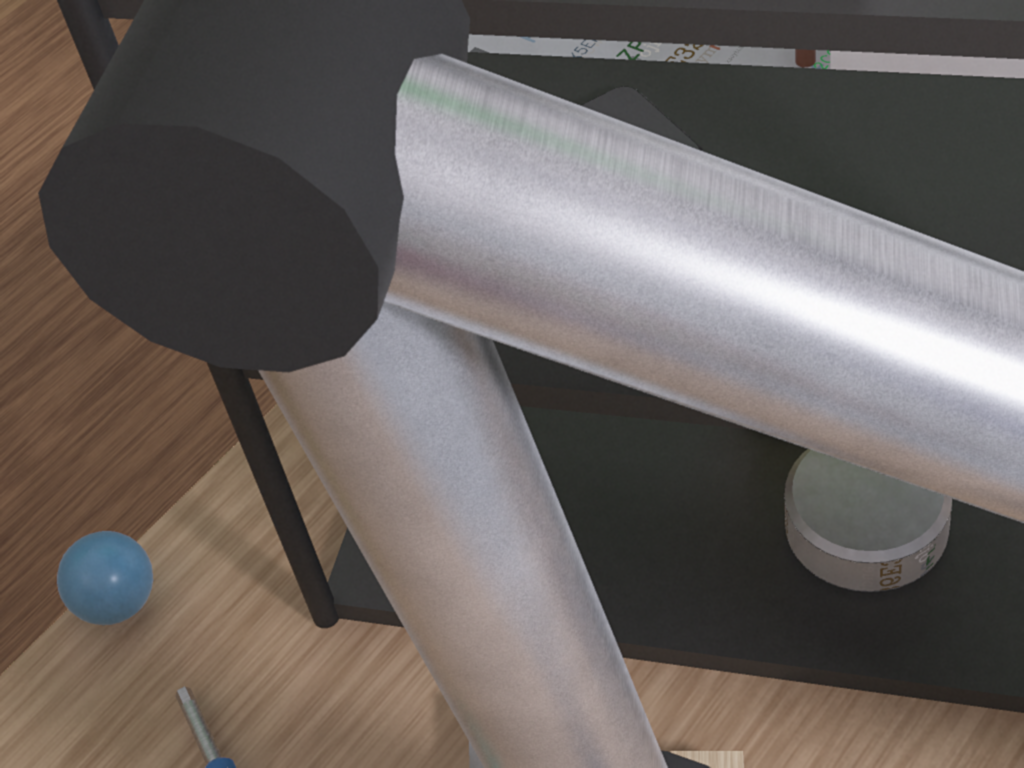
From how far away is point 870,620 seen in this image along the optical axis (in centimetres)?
86.7

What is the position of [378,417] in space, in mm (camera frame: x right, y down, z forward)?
(-32, 8, 403)

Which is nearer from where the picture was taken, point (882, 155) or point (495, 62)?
point (882, 155)

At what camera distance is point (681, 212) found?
1.191 ft

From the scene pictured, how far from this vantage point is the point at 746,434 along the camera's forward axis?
0.955 meters

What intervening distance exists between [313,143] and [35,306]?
0.936 metres

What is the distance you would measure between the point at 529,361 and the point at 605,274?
0.379m

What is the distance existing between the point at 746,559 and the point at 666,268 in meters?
0.560

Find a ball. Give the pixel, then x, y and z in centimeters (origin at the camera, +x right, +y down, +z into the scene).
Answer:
(105, 578), at (-21.8, 10.4, 91.2)

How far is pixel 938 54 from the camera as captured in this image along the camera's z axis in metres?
0.546

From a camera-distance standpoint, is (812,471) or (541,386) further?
(812,471)

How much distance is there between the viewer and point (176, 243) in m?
0.348

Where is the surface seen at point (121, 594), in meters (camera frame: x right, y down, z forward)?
(-0.211, 0.114, 0.916)

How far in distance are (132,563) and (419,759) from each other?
0.192 metres

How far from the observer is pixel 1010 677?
2.742 feet

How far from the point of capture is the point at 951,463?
1.258 feet

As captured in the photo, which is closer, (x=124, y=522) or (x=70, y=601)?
(x=70, y=601)

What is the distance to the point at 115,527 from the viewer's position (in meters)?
1.387
